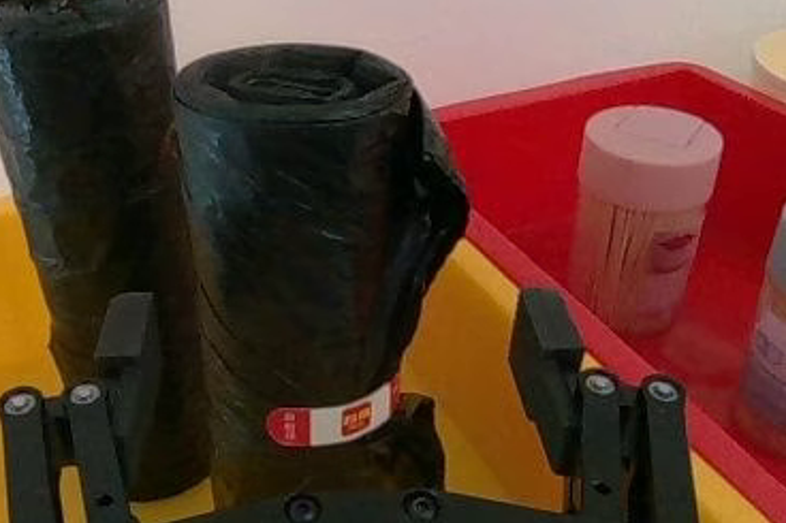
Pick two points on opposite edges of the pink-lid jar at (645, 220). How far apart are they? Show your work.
Actual span ~ 4.8 cm
Edges: (575, 209), (701, 230)
Apparent span = sqrt((701 - 575)**2 + (230 - 209)**2) = 128 px
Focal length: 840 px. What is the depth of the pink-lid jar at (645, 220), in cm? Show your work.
Depth = focal length * actual span / apparent span = 840 * 4.8 / 128 = 31.5 cm
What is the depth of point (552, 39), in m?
0.47
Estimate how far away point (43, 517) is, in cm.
12.8
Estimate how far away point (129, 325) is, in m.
0.16
